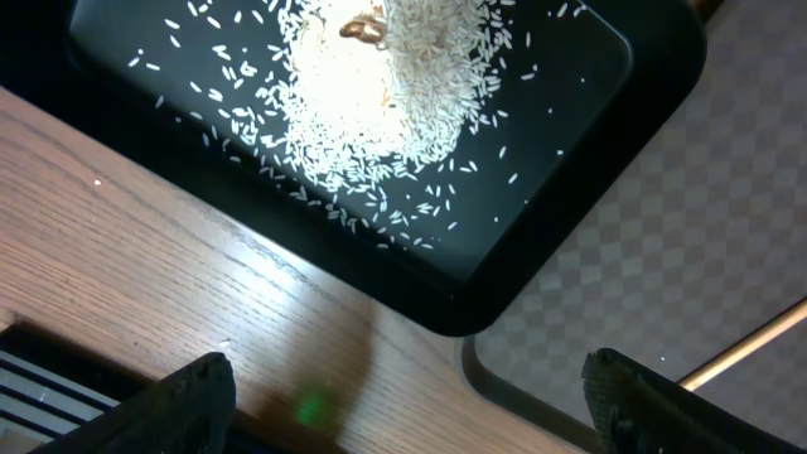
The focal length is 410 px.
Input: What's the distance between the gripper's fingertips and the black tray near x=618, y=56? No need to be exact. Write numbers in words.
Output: Twenty centimetres.
